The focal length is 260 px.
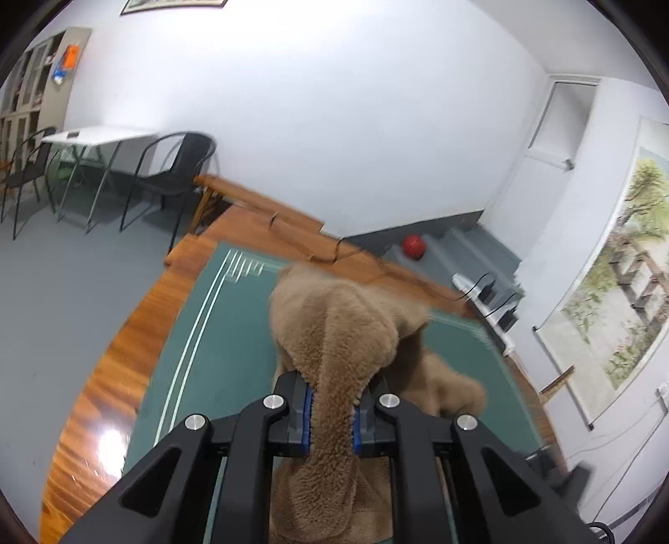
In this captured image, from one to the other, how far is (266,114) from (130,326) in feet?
5.92

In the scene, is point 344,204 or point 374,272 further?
point 344,204

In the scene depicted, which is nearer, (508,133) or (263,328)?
(263,328)

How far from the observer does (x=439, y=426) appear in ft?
0.22

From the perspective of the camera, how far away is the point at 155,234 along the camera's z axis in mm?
1543

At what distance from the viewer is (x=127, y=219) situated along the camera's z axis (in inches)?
59.35

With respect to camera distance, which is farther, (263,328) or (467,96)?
(467,96)

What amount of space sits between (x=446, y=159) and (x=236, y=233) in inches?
75.64

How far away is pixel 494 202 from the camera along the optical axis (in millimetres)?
2030

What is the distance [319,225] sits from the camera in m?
1.72

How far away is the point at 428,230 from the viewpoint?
2185 millimetres

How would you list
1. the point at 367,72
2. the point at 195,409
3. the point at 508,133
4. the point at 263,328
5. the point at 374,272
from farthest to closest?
1. the point at 508,133
2. the point at 367,72
3. the point at 374,272
4. the point at 263,328
5. the point at 195,409

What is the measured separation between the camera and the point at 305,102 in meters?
1.55

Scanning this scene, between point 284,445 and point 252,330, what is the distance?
30.3 cm

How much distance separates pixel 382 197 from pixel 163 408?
2016mm

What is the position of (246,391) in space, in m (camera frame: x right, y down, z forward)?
(-0.103, 0.139, 0.265)

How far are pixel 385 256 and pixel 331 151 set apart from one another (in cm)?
99.0

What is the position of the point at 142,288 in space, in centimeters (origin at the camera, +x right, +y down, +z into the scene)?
(-108.2, 7.7, 115.2)

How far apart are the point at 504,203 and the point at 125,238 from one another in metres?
3.06

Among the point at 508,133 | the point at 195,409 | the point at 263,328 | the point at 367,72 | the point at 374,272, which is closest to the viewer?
the point at 195,409

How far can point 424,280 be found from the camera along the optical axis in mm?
805

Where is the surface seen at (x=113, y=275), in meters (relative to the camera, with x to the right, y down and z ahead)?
(-1.288, -0.001, 1.092)

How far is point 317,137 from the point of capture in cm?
170.3
